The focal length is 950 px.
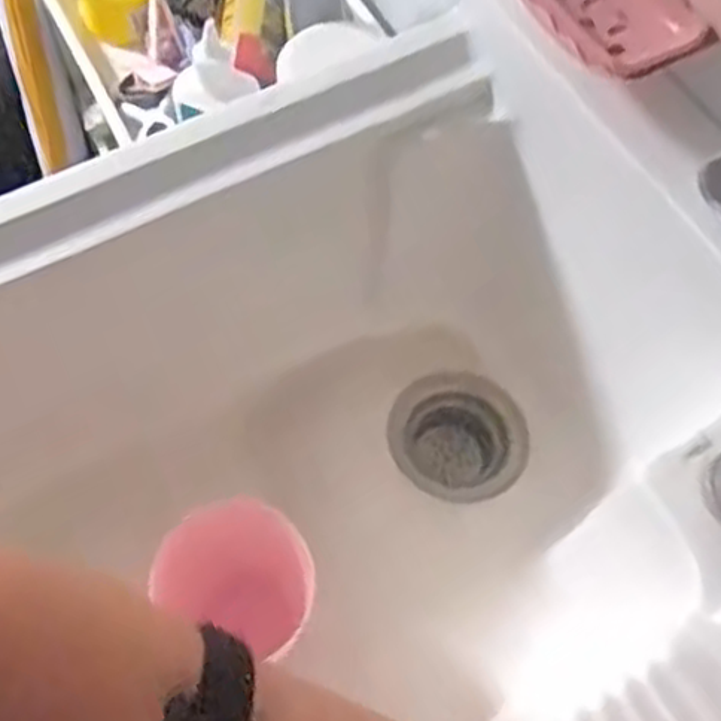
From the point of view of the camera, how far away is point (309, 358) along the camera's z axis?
0.819 meters

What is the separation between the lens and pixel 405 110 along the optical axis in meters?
0.647

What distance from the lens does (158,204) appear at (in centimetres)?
60.4

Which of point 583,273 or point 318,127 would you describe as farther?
point 583,273

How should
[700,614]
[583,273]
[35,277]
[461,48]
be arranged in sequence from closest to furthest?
[700,614] → [35,277] → [461,48] → [583,273]

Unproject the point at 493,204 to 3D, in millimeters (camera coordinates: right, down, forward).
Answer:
(103, -121, 731)

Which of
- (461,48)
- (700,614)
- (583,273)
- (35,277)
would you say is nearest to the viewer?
(700,614)

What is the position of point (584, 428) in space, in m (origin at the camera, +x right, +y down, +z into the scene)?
(0.173, 0.052, 0.754)

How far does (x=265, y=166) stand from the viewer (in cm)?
61.7

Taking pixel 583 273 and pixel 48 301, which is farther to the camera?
pixel 583 273

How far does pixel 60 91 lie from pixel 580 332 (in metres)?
0.728

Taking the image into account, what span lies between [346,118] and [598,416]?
30.3 centimetres

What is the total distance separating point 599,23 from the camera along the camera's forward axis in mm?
574

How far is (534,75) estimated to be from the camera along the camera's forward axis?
2.124ft

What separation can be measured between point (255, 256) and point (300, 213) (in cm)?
4.9

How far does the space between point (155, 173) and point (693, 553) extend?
0.394 meters

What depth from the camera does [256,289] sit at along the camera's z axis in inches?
28.88

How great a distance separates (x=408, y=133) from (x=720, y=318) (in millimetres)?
242

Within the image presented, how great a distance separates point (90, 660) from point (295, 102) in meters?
0.421

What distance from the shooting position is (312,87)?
62.6 cm

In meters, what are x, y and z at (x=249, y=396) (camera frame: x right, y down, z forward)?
(-0.097, 0.031, 0.827)

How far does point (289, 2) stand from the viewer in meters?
0.868

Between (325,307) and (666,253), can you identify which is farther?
(325,307)
